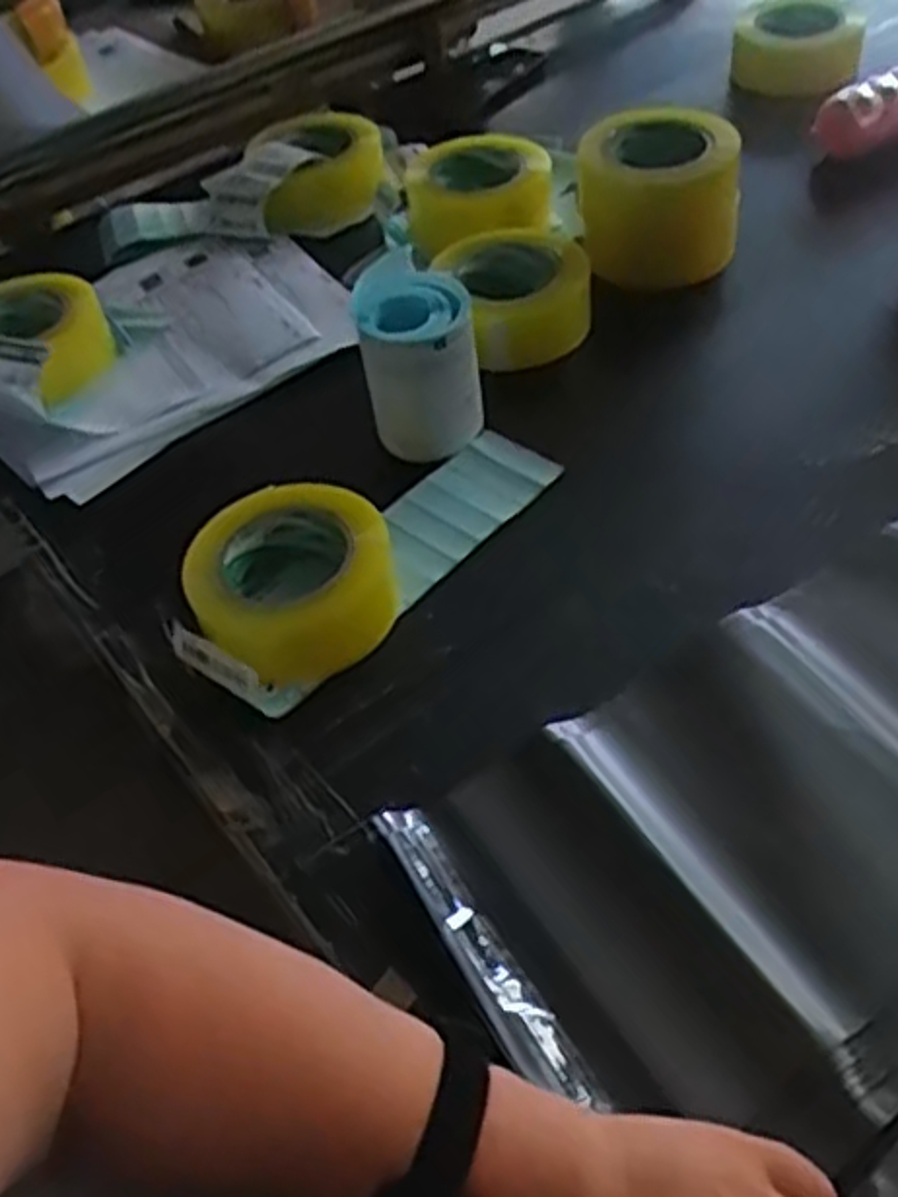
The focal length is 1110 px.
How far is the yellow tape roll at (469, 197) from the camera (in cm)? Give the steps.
Endpoints: (406, 197), (552, 197)
Physical span ≈ 12.9 cm
Apparent span = 552 - 406 = 146 px
Depth = focal length · physical span / apparent span = 1110 · 12.9 / 146 = 98.1 cm
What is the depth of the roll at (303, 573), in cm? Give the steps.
Endpoints: (181, 584), (398, 584)
Physical span ≈ 13.4 cm
Apparent span = 398 - 181 = 217 px
Depth = focal length · physical span / apparent span = 1110 · 13.4 / 217 = 68.5 cm
